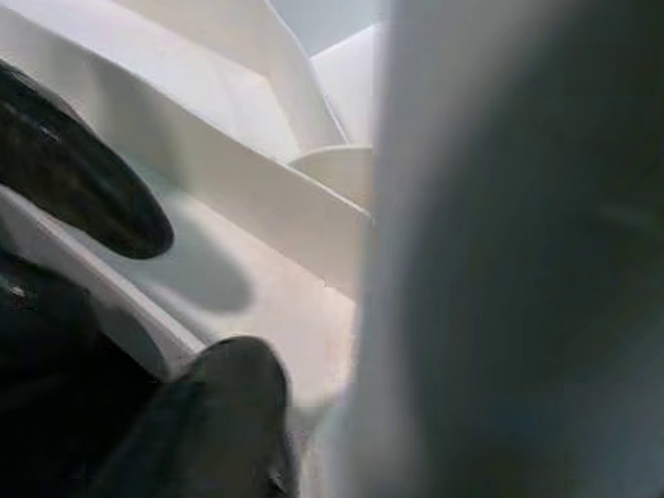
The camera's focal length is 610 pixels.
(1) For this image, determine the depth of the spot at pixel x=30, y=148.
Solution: I'd say 0.151 m.
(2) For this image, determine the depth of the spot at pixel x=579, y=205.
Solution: I'd say 0.073 m.
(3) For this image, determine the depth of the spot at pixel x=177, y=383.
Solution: I'd say 0.074 m.
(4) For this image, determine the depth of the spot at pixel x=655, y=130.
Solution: I'd say 0.074 m.
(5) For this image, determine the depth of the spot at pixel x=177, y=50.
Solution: I'd say 0.251 m.
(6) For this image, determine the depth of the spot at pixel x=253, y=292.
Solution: I'd say 0.147 m.
